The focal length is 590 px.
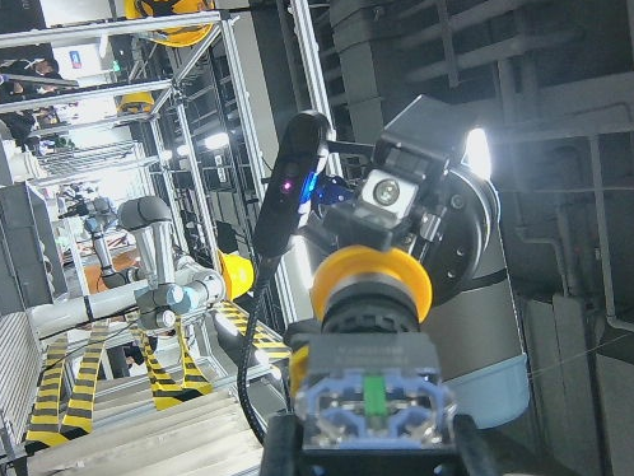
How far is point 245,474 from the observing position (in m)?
1.588

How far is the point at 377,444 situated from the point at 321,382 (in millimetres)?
21

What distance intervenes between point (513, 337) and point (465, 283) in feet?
0.548

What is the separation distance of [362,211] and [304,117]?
0.419 feet

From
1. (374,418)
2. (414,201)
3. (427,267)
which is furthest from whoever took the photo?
(427,267)

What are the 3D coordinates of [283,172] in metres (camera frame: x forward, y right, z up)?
(0.312, -0.018, 0.035)

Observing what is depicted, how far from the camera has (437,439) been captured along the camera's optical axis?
141mm

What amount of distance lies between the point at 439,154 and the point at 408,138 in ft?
0.041

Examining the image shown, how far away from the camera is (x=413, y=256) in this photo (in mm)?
243

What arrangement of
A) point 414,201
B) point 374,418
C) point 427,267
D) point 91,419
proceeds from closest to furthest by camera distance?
point 374,418 → point 414,201 → point 427,267 → point 91,419

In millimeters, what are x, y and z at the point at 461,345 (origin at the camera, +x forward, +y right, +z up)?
(403, 99, -74)

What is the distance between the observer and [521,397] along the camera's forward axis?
0.427 m

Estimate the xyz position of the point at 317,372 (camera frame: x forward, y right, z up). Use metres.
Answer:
(0.154, 0.000, -0.035)

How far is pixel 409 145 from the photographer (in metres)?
0.202

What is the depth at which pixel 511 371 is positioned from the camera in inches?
16.53

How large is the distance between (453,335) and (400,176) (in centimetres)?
22.7

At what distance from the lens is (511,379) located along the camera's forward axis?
16.50 inches

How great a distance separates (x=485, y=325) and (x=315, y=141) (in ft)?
0.627

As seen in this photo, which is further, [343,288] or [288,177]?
[288,177]

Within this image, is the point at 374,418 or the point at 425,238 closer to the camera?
the point at 374,418

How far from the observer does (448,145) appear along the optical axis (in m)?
0.207

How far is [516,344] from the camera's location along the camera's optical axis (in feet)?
1.407

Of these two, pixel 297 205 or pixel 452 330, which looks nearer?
pixel 297 205
